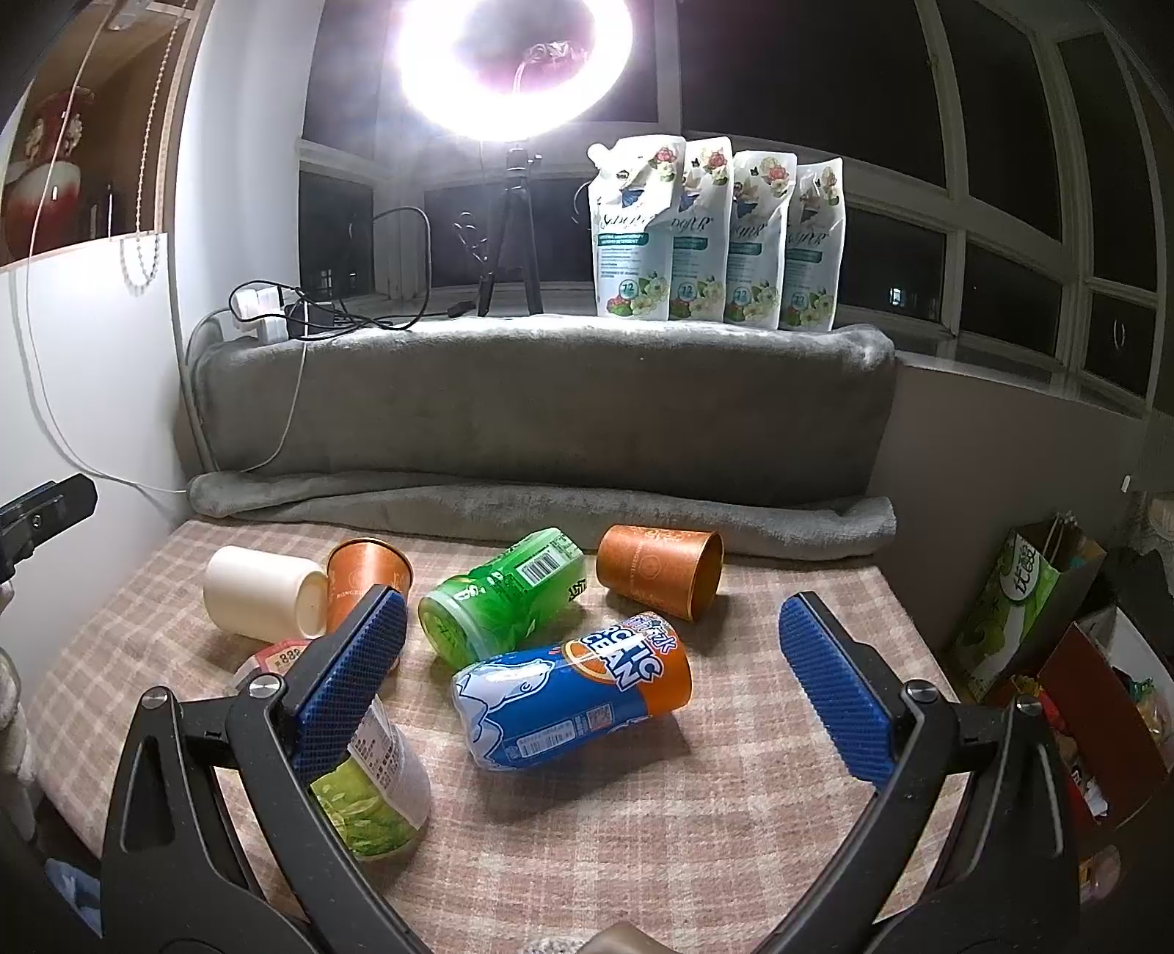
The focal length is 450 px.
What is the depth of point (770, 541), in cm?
38.2
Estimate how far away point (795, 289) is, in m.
0.465
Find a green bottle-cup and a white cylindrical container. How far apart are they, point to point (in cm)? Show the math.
Green bottle-cup: pixel (478, 614), depth: about 26.3 cm
White cylindrical container: pixel (271, 597), depth: about 25.5 cm
Offset across the image: about 15.9 cm
Depth offset = 26.3 - 25.5 = 0.8 cm
Straight-line distance = sqrt(offset across the image^2 + depth offset^2) = sqrt(15.9^2 + 0.8^2) = 15.9 cm
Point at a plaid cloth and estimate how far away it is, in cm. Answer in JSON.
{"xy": [695, 823], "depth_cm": 17.9}
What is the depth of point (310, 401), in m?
0.436
